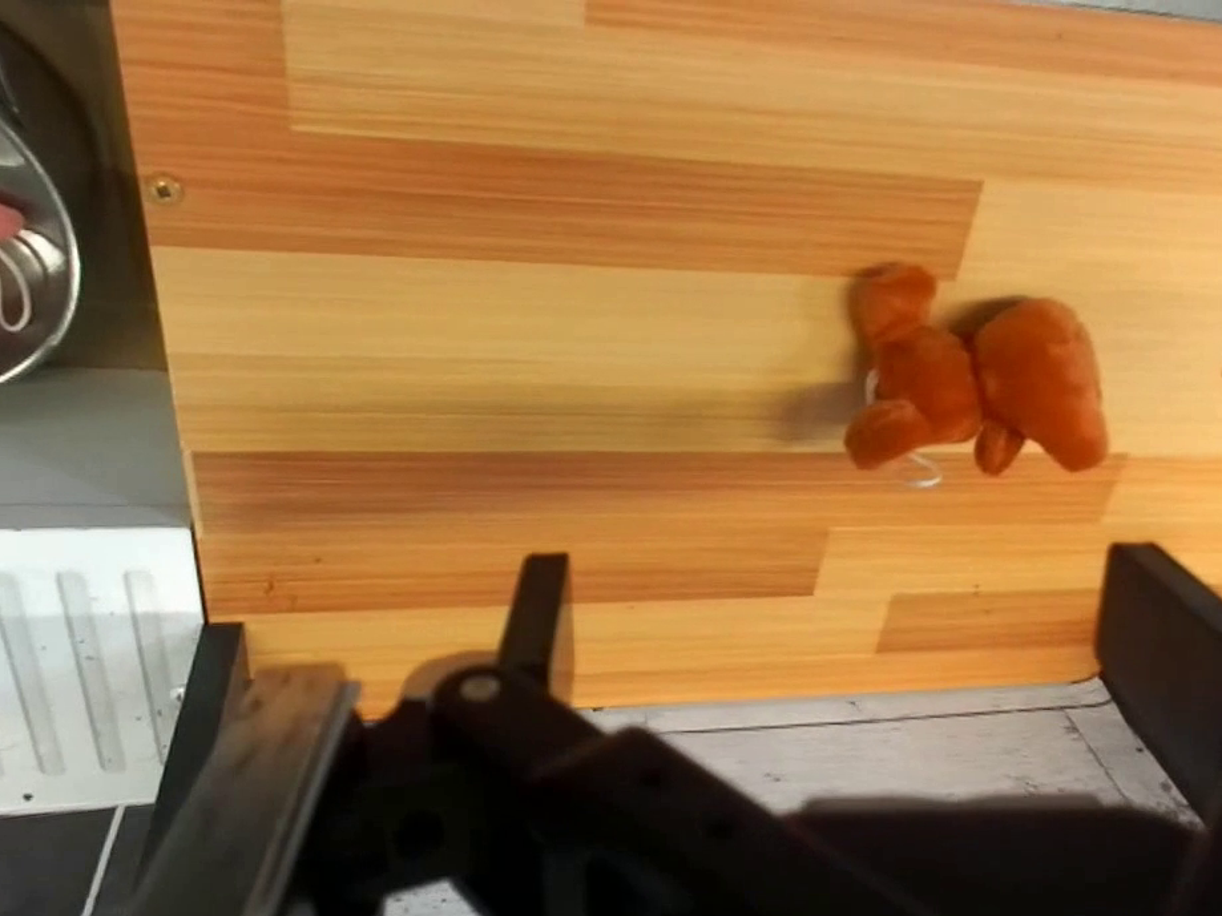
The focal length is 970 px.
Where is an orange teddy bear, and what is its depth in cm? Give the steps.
Pixel: (996, 390)
Endpoints: (874, 367), (1098, 373)
Size in pixels = √((1098 − 874)² + (373 − 367)²) = 224 px
True size ≈ 6.0 cm
Distance = focal length × true size ÷ size in pixels = 970 × 6.0 ÷ 224 = 26.0 cm
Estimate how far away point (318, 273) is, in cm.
25.4
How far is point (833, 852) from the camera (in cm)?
7.9
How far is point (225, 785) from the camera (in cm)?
9.5
